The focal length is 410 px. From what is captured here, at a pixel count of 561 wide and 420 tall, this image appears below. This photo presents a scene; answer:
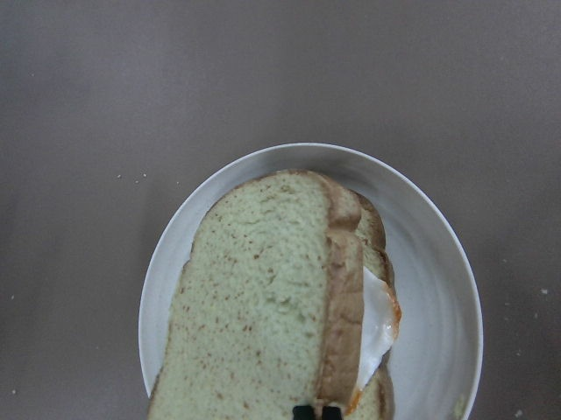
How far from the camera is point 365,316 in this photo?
198 millimetres

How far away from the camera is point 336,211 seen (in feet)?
0.519

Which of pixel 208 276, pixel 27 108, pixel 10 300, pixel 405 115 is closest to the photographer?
pixel 208 276

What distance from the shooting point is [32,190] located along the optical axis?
0.388 metres

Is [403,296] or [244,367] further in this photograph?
[403,296]

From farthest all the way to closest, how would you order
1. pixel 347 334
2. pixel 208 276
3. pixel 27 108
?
pixel 27 108
pixel 208 276
pixel 347 334

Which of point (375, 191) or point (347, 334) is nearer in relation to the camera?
point (347, 334)

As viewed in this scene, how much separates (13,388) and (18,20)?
0.404 metres

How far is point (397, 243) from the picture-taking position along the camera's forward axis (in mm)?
224

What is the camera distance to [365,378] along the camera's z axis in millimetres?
193

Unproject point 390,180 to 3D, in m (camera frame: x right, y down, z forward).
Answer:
(0.060, -0.015, 0.222)

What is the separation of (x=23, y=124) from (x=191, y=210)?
0.881 feet

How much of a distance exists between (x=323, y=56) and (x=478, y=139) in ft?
0.388

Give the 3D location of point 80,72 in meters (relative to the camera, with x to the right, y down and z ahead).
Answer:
(-0.197, -0.134, 0.397)

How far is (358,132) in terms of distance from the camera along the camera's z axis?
257 mm

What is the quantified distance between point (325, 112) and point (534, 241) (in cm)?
14.3

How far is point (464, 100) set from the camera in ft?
0.765

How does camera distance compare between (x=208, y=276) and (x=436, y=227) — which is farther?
(x=436, y=227)

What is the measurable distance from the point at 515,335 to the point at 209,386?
0.148m

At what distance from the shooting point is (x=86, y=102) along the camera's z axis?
381 mm

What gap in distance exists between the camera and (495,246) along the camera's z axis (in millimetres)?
210

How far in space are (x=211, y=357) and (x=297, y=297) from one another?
48 mm

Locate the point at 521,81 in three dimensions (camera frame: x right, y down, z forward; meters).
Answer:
(0.132, -0.070, 0.222)
